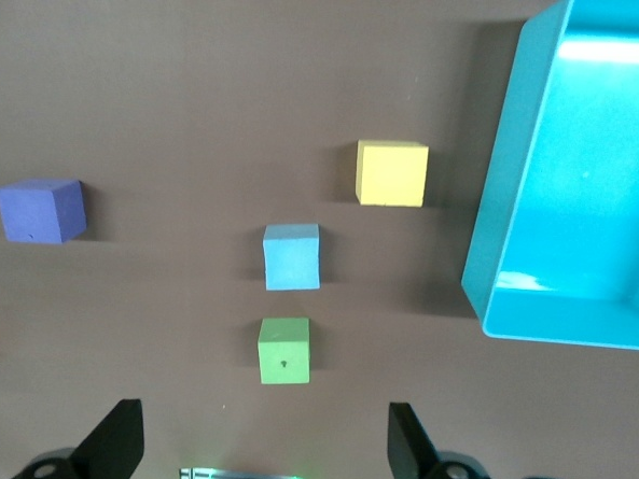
Query: From the camera's view, does the resting block located at column 41, row 210 add to the count of things on the gripper's left side?
Result: yes
Query: Which vertical edge of the frame is the closest one to the resting block located at column 41, row 210, left or right?
Result: left
